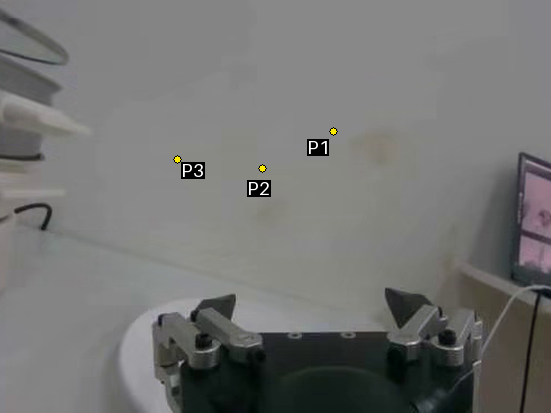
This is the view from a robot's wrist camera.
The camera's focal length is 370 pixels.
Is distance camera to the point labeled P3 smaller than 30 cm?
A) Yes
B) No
B)
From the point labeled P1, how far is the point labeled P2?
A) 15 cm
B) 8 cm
A)
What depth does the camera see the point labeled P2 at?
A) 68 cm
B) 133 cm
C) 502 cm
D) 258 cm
A)
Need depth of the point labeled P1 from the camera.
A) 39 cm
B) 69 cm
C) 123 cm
B)
